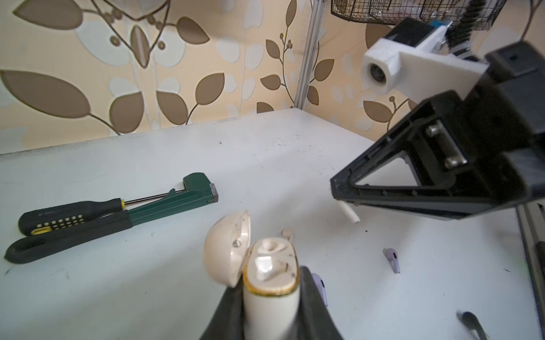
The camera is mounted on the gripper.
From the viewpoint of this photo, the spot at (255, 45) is 60.4 cm away.
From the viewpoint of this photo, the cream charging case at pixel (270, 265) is 7.4 cm away.
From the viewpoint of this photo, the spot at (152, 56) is 43.7 cm away.
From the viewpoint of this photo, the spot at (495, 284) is 26.2 cm away.
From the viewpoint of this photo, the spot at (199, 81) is 53.4 cm away.
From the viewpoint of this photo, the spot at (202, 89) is 55.0 cm away.
